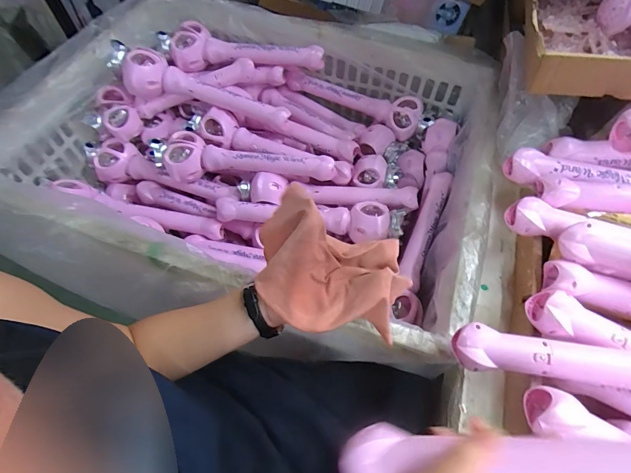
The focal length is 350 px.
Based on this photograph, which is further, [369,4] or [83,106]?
[369,4]

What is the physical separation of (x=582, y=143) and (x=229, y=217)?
584 millimetres

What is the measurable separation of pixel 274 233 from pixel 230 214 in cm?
27.8

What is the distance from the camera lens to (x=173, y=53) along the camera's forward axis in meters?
0.733

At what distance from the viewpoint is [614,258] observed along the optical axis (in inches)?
15.17

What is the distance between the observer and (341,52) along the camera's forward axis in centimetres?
76.9

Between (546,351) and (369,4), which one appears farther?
(369,4)

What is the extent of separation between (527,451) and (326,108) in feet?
2.557

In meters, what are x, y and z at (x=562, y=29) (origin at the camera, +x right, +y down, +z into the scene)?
(0.336, -0.282, 0.477)

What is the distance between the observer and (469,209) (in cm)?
52.2

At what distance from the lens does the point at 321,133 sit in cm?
76.9

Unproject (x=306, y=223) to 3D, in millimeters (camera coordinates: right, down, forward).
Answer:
(-10, -14, 376)

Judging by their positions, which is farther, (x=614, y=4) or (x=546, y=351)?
(x=614, y=4)

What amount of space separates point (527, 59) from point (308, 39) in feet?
1.448

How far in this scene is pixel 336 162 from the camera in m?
0.707

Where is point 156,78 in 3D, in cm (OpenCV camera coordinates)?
(-29.7, -29.5, 65.5)

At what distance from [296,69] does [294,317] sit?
63.1cm

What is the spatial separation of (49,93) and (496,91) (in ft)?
2.633

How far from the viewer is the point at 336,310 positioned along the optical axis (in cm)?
37.2

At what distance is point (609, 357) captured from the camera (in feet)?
1.143

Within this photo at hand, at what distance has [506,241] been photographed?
523 mm

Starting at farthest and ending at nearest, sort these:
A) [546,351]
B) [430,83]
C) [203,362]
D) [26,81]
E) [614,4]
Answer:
[430,83] > [26,81] > [614,4] > [203,362] > [546,351]

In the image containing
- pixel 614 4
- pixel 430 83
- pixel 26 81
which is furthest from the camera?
pixel 430 83
